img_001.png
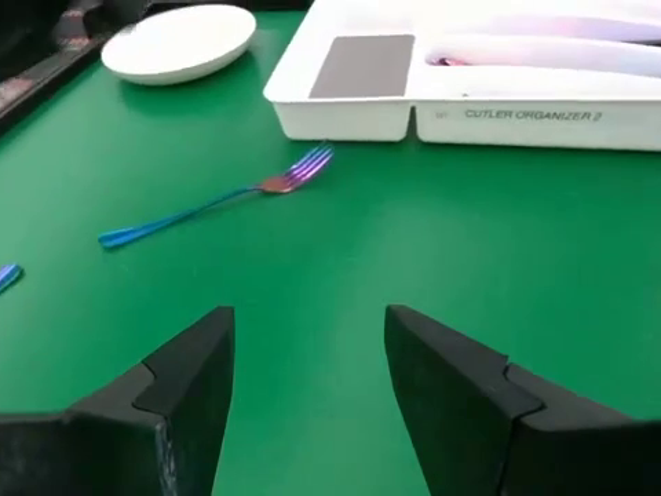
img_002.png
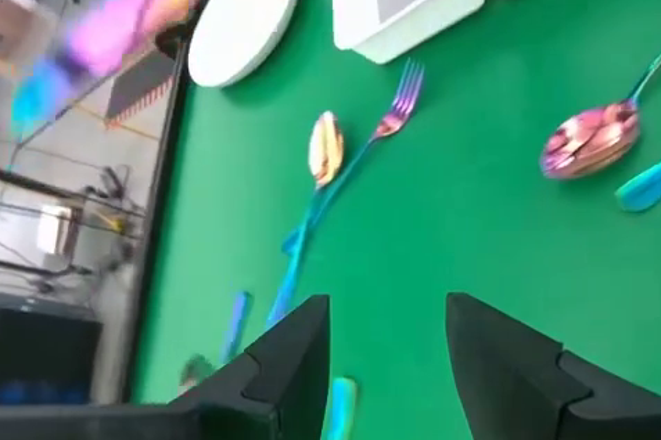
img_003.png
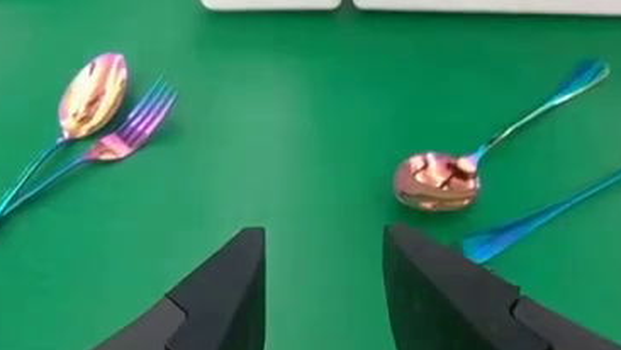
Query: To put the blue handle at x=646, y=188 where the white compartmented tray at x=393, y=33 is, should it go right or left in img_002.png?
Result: left
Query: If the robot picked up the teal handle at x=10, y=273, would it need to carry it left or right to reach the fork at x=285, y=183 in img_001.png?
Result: right
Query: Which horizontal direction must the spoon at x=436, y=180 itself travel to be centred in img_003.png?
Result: left
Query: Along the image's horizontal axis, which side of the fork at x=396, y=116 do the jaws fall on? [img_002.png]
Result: left
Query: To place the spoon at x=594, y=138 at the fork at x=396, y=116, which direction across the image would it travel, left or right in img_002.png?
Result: left
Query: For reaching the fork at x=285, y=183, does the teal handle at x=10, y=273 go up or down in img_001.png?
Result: up
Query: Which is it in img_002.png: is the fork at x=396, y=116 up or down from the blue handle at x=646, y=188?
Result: up
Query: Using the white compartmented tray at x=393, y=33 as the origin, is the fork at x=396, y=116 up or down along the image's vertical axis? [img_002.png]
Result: down
